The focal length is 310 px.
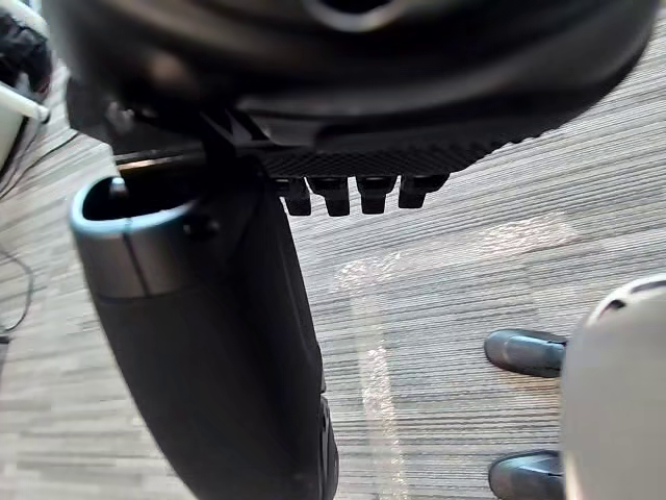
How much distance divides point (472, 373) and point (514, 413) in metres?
0.077

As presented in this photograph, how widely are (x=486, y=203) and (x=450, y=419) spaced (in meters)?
0.368

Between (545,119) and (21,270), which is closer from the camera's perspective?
(545,119)

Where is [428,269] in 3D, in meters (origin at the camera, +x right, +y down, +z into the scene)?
(0.160, 0.027, 0.564)

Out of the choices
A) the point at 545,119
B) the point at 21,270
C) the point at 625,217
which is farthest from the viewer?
the point at 21,270

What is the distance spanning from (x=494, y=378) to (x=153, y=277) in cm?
56.3

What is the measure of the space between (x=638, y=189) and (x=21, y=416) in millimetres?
1568

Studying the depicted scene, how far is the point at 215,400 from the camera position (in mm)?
54

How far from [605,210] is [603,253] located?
69 mm

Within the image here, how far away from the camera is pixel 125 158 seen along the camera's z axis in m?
0.046

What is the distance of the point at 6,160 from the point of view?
118.0 cm

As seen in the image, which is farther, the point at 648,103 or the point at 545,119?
the point at 648,103

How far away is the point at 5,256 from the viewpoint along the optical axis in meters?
1.056

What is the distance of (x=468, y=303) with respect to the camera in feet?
1.740

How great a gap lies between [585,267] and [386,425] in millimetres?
410

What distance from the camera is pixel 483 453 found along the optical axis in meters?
0.485

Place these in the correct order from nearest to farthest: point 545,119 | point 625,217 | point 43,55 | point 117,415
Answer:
point 545,119 < point 625,217 < point 117,415 < point 43,55

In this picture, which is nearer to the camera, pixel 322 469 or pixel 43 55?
pixel 322 469

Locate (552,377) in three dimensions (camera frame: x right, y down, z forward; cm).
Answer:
(30.7, 17.7, 45.2)

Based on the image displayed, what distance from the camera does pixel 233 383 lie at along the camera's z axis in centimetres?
5.3

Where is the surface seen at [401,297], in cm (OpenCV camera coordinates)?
(11.2, 7.8, 57.0)

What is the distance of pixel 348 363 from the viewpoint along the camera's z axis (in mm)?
583

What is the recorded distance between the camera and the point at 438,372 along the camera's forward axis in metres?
0.527
